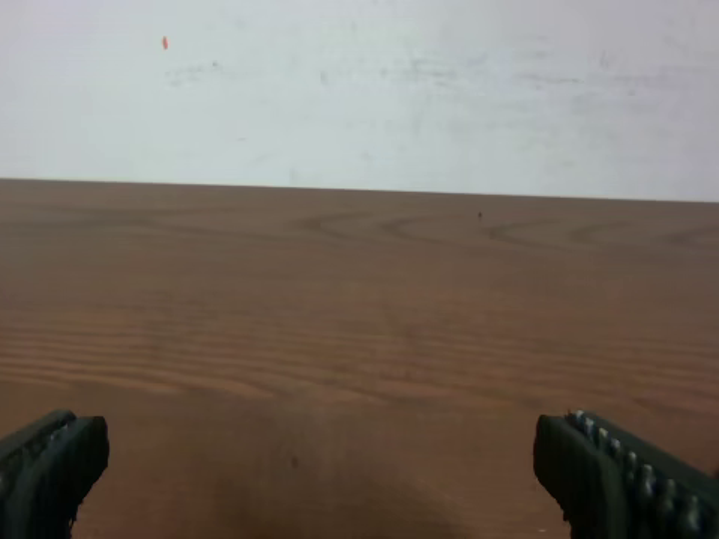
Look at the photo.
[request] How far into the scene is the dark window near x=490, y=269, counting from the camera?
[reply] I can't find the dark window in this picture.
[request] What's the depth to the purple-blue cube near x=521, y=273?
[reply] This photo doesn't show any purple-blue cube.
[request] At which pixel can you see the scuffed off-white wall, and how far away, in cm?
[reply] x=366, y=75, 54.2 cm
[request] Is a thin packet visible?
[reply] No.
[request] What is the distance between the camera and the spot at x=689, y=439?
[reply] Approximately 30.9 cm.
